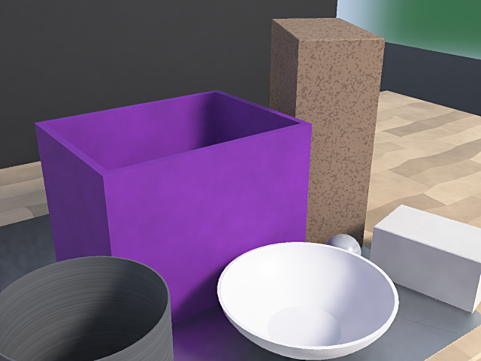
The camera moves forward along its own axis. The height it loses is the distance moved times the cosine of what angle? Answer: 66 deg
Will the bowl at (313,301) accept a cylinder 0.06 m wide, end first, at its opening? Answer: yep
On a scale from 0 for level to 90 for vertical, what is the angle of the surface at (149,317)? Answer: 90 deg
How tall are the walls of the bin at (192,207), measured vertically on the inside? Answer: 0.13 m
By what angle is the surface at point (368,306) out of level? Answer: 44 deg
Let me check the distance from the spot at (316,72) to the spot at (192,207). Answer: 0.16 m
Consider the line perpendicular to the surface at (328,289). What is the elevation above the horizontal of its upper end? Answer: 51 deg
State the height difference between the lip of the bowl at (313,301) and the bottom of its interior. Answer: 0.04 m
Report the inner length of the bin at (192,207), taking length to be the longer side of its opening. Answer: 0.17 m
